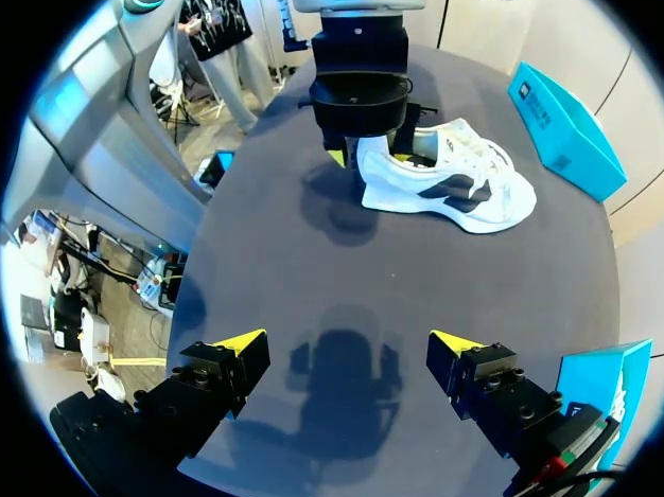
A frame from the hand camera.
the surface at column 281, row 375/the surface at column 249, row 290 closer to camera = surface at column 281, row 375
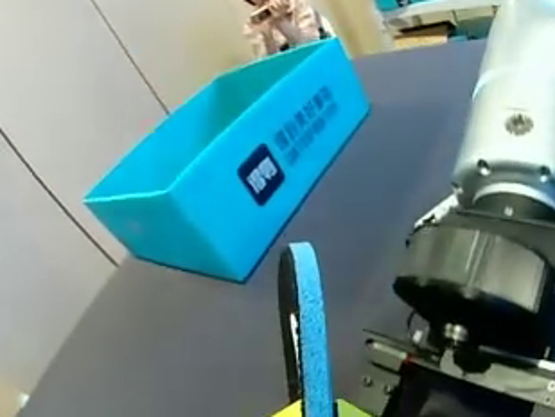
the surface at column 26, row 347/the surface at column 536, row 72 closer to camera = surface at column 536, row 72
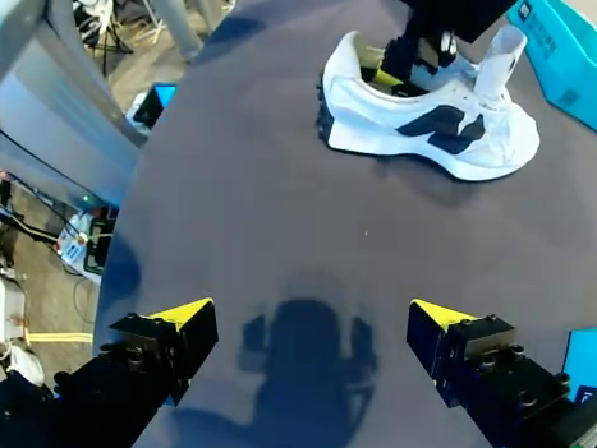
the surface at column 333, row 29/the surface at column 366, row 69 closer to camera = surface at column 366, row 69
